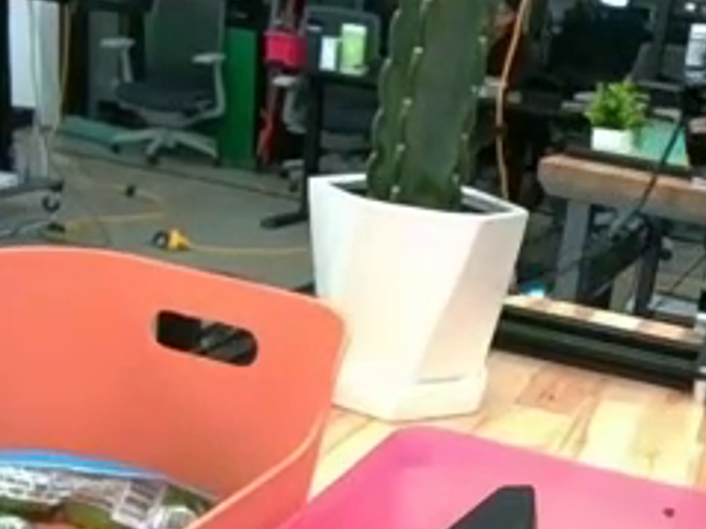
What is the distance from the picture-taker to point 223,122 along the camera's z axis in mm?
5190

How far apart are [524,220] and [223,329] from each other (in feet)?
0.879

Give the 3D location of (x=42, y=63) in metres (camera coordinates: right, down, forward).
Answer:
(-1.458, -0.957, 5.172)

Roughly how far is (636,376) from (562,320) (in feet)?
0.357

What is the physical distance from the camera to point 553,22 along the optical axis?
4.158 metres

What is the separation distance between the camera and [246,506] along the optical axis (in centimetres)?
37.2

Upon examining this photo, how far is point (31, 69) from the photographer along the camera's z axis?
5079 mm

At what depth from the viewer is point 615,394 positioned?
758 millimetres

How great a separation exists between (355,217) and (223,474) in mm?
208

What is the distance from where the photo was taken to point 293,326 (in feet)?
1.526

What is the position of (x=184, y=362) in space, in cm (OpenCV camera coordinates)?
(-8.0, 5.0, 49.9)

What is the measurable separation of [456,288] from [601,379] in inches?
8.73

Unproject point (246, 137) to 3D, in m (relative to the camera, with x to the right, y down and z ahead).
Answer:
(-0.502, -0.630, 5.152)

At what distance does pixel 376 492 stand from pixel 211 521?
4.36 inches

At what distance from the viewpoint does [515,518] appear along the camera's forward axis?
0.091m

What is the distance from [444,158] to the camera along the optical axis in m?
0.647

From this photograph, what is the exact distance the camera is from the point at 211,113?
17.074 ft
